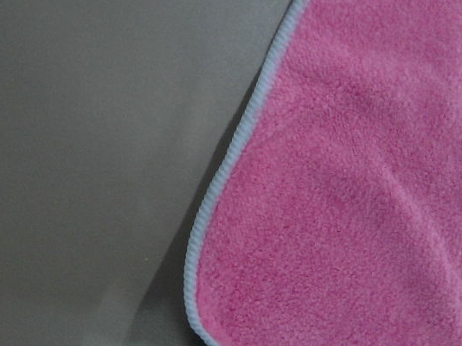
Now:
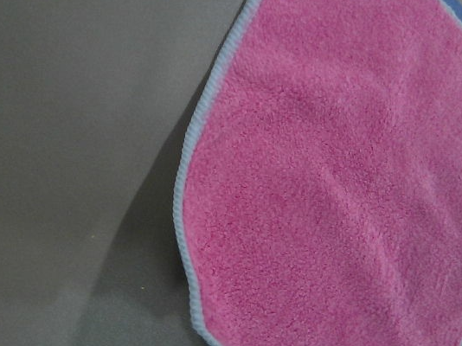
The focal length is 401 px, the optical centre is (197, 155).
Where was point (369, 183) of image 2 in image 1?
[430, 184]
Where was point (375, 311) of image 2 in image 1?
[439, 322]
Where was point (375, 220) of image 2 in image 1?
[436, 223]
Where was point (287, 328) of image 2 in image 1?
[347, 340]
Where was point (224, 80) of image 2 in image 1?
[277, 76]
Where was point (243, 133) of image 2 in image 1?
[298, 131]
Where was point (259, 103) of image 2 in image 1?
[316, 98]
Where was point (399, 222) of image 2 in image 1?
[460, 226]
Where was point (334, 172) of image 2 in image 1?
[393, 172]
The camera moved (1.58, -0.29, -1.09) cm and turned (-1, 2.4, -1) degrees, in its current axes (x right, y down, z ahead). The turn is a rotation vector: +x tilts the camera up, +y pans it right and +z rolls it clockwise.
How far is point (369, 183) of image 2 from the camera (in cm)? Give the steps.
In image 1: (430, 184)
Lens distortion: small
Corrected for the turn = (430, 184) rotated by (1, -2.4, 1) degrees = (407, 180)
Shift in x = 407 - 369 = 38 px
Pixels from centre = 407 - 197 = 210 px
Depth = (focal length · move right - pixels from centre · move ahead) / shift = (401 · 1.58 - 210 · (-1.09)) / 38 = (633.58 - (-228.9)) / 38 = 862.48 / 38 = 22.7 cm
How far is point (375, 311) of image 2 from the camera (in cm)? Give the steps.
In image 1: (439, 322)
Lens distortion: small
Corrected for the turn = (439, 322) rotated by (1, -2.4, 1) degrees = (412, 314)
Shift in x = 412 - 375 = 37 px
Pixels from centre = 412 - 197 = 215 px
Depth = (focal length · move right - pixels from centre · move ahead) / shift = (401 · 1.58 - 215 · (-1.09)) / 37 = (633.58 - (-234.35)) / 37 = 867.93 / 37 = 23.5 cm
